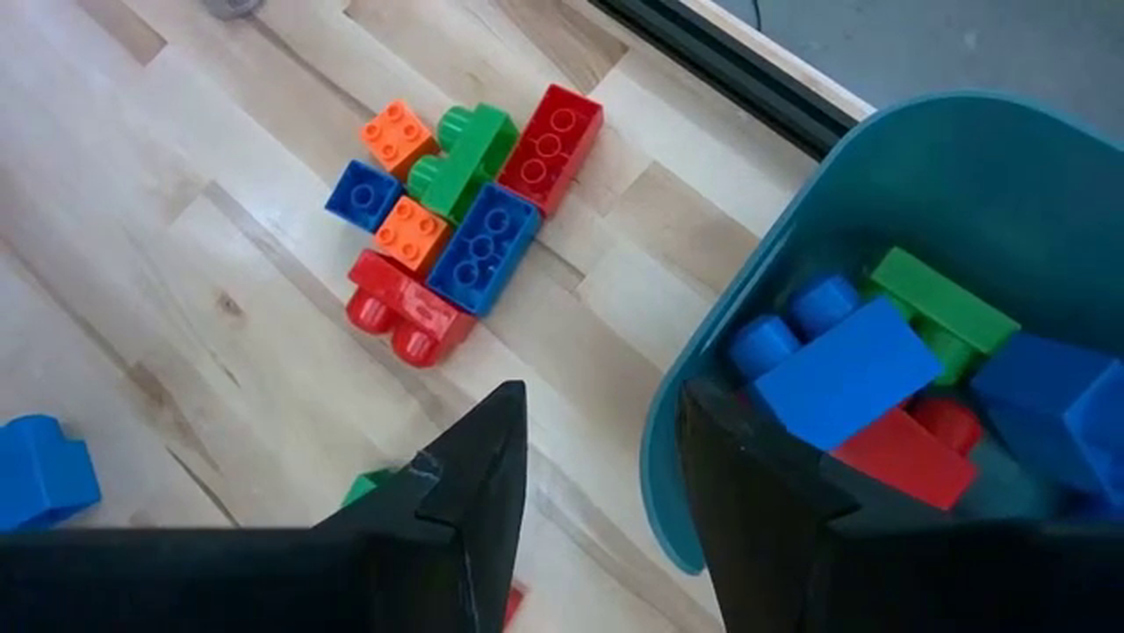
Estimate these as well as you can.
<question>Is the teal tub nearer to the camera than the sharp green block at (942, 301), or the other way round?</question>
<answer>the teal tub</answer>
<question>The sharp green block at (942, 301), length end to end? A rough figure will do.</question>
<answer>about 6 centimeters</answer>
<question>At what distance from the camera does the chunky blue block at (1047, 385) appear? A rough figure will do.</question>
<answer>about 22 centimeters</answer>
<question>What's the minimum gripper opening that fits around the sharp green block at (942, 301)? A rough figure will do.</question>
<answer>about 2 centimeters</answer>
